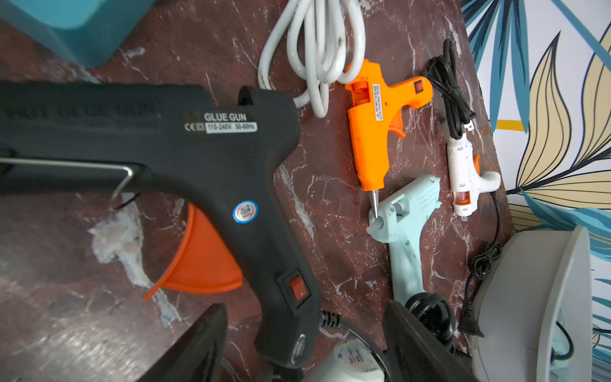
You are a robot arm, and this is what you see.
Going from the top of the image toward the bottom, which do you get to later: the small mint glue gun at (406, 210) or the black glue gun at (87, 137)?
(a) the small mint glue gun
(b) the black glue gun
a
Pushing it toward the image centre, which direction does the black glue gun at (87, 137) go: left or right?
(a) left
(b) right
b
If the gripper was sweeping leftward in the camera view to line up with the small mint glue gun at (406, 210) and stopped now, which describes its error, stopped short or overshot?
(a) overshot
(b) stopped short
a
